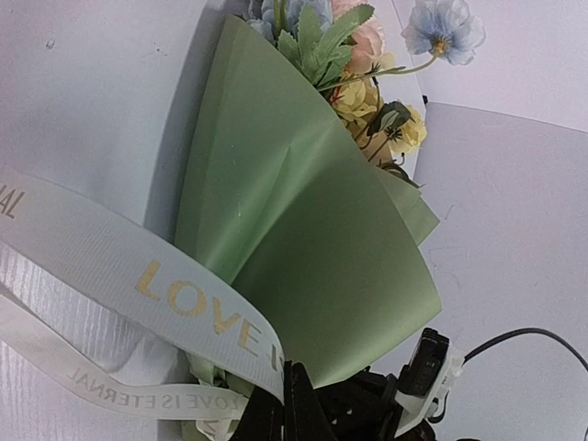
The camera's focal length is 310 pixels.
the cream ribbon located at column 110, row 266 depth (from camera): 0.056 meters
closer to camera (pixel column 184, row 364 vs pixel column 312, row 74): pixel column 312, row 74
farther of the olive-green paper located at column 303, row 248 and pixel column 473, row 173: pixel column 473, row 173
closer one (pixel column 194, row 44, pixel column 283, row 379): pixel column 283, row 379
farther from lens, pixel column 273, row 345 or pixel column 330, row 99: pixel column 330, row 99
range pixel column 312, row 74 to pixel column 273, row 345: 0.151 meters
